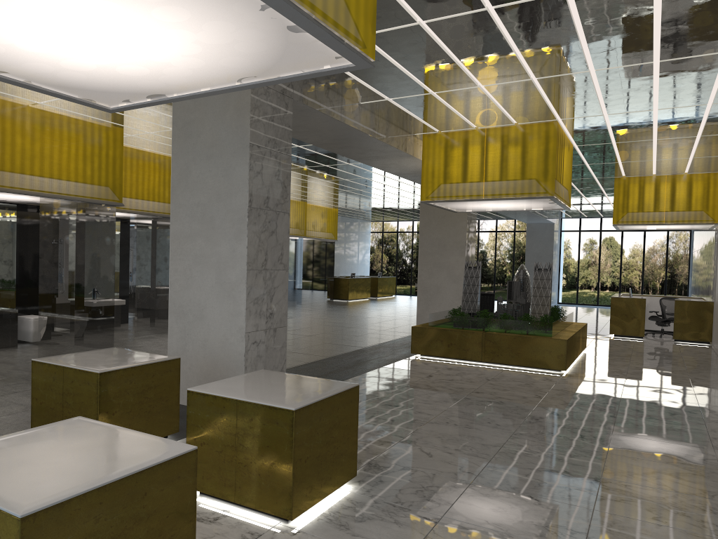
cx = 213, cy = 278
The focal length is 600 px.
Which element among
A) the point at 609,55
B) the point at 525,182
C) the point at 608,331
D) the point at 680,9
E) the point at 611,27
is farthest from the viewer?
the point at 608,331

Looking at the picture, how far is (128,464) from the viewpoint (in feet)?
13.0

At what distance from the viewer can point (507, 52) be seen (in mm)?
9478

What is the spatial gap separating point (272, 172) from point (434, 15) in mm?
3310

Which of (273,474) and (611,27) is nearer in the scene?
(273,474)

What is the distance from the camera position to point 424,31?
342 inches

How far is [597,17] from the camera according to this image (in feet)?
26.4

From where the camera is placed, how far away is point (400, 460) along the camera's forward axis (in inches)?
302

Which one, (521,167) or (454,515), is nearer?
(454,515)

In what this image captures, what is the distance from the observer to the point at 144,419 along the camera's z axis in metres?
7.78

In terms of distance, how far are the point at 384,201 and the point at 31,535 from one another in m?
32.0

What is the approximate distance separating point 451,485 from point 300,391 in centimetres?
224

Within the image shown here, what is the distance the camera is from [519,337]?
48.0ft

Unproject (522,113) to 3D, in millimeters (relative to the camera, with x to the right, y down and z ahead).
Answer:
(6829, -3641, 13195)

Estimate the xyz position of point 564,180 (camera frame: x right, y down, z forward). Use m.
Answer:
(8.93, -2.49, 15.23)

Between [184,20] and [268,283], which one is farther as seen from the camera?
[268,283]

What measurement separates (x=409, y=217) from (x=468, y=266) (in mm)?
27745

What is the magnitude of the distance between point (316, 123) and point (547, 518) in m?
8.55

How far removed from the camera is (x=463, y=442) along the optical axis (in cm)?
853

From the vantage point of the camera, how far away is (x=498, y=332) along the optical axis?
15.2 meters

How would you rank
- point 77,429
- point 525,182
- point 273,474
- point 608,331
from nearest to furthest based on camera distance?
point 77,429
point 273,474
point 525,182
point 608,331

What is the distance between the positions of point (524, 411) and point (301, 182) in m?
16.8

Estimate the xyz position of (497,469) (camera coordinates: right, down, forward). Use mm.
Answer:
(3512, 2370, 7423)
